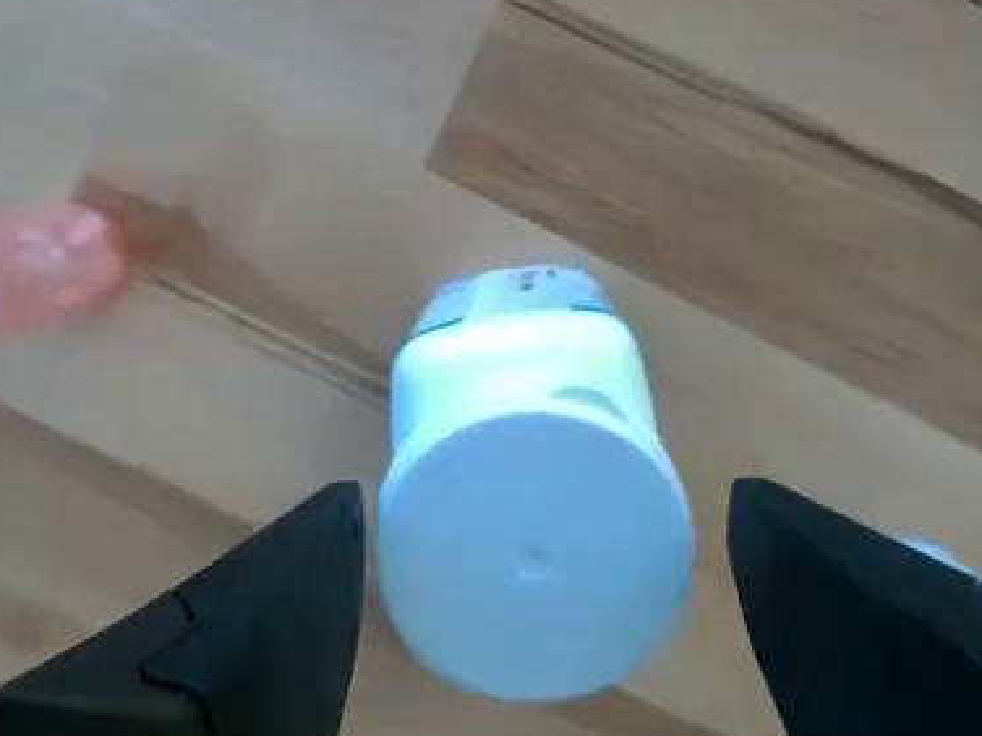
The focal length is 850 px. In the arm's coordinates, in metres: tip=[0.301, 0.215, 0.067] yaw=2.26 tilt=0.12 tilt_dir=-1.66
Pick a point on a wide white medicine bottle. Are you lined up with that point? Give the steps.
Wide white medicine bottle: at (539, 525)
Where the gripper would land: (560, 512)
Offset right in the image ≈ -0.002 m
Offset up in the image ≈ 0.003 m
Image right, in the arm's axes = (cos(yaw), sin(yaw)) = (cos(2.26), sin(2.26)) = (-0.636, 0.772)
Image up, in the arm's axes = (-sin(yaw), cos(yaw)) = (-0.772, -0.636)
Move = offset right · image right + offset up · image up = -0.002 · (-0.636, 0.772) + 0.003 · (-0.772, -0.636) = (-0.001, -0.003) m
Goal = tip + move = (0.301, 0.215) + (-0.001, -0.003) = (0.300, 0.212) m
Distance to move = √((-0.001)² + (-0.003)²) = 0.003 m
Lined up (within 0.02 m)? 0.003 < 0.02, so yes
